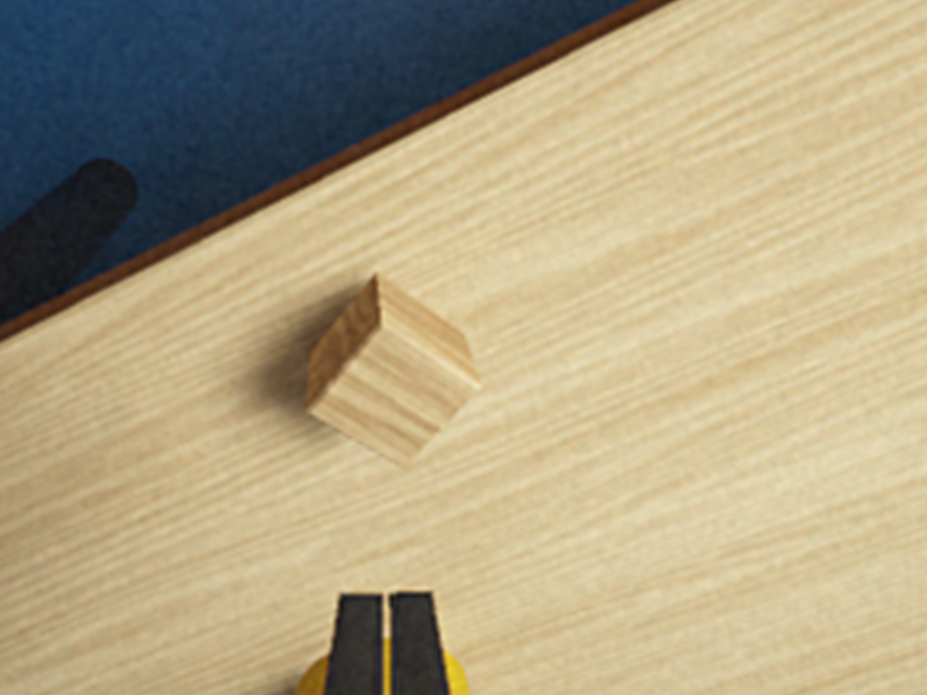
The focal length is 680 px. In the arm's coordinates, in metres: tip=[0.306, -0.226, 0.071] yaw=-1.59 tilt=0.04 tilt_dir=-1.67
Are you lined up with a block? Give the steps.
Block: pixel (391, 371)
Where the gripper would land: (364, 283)
Error right in the picture ≈ 0.007 m
Error up in the picture ≈ -0.012 m
Picture right, in the arm's axes = (cos(yaw), sin(yaw)) = (cos(-1.59), sin(-1.59)) = (-0.019, -1.000)
Picture up, in the arm's axes = (-sin(yaw), cos(yaw)) = (1.000, -0.019)
Move = error right · picture right + error up · picture up = 0.007 · (-0.019, -1.000) + (-0.012) · (1.000, -0.019) = (-0.012, -0.007) m
Target = tip + move = (0.306, -0.226) + (-0.012, -0.007) = (0.294, -0.233) m
Distance to move = √((-0.012)² + (-0.007)²) = 0.014 m
Lined up (within 0.02 m)? 0.014 < 0.02, so yes
